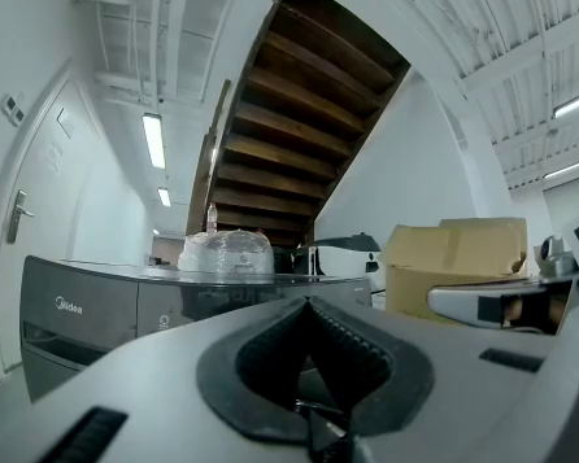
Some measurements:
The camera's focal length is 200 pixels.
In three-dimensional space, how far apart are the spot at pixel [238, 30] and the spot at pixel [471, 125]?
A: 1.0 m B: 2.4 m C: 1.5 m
B

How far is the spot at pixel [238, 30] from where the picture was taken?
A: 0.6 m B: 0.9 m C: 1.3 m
B

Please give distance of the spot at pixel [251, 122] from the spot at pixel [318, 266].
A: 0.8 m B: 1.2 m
B

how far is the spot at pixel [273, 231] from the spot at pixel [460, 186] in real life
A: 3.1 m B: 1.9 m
B

